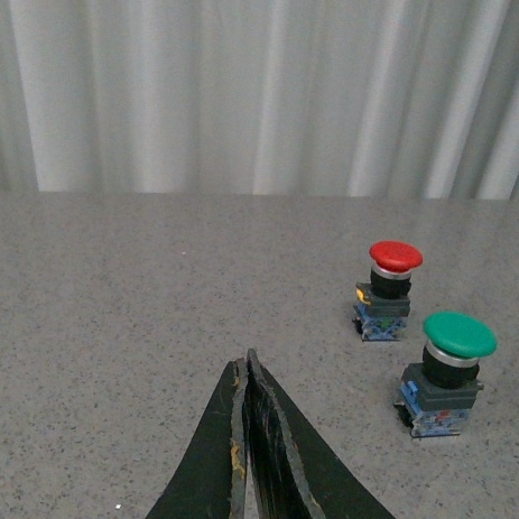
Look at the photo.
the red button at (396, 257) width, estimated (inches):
1.4
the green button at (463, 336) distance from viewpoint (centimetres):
25.2
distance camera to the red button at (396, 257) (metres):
0.332
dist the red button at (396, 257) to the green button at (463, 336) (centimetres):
9.4
